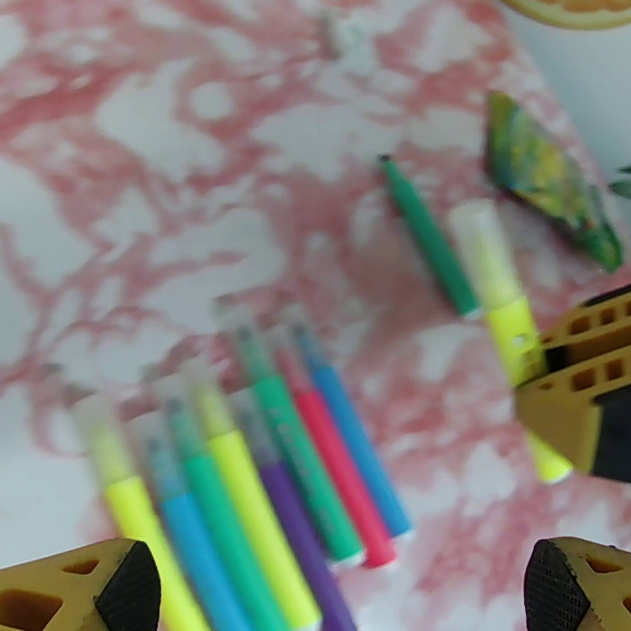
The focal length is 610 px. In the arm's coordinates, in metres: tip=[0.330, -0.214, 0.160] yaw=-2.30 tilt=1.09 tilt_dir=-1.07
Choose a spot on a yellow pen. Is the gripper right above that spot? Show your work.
Yellow pen: at (127, 495)
Where the gripper would land: (93, 559)
Error right in the image ≈ 0.009 m
Error up in the image ≈ 0.027 m
Image right, in the arm's axes = (cos(yaw), sin(yaw)) = (cos(-2.30), sin(-2.30)) = (-0.666, -0.746)
Image up, in the arm's axes = (-sin(yaw), cos(yaw)) = (0.746, -0.666)
Move = error right * image right + error up * image up = 0.009 * (-0.666, -0.746) + 0.027 * (0.746, -0.666) = (0.014, -0.025) m
New position = tip + move = (0.330, -0.214) + (0.014, -0.025) = (0.344, -0.239) m
Length of the move = sqrt(0.014^2 + (-0.025)^2) = 0.029 m
Lined up (within 0.02 m)? 0.029 >= 0.02, so no
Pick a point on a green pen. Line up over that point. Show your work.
Green pen: at (445, 267)
Where the gripper would land: (93, 559)
Error right in the image ≈ 0.195 m
Error up in the image ≈ 0.187 m
Image right, in the arm's axes = (cos(yaw), sin(yaw)) = (cos(-2.30), sin(-2.30)) = (-0.666, -0.746)
Image up, in the arm's axes = (-sin(yaw), cos(yaw)) = (0.746, -0.666)
Move = error right * image right + error up * image up = 0.195 * (-0.666, -0.746) + 0.187 * (0.746, -0.666) = (0.010, -0.270) m
New position = tip + move = (0.330, -0.214) + (0.010, -0.270) = (0.340, -0.484) m
Length of the move = sqrt(0.010^2 + (-0.270)^2) = 0.270 m
Lined up already (within 0.02 m)? 0.270 >= 0.02, so no
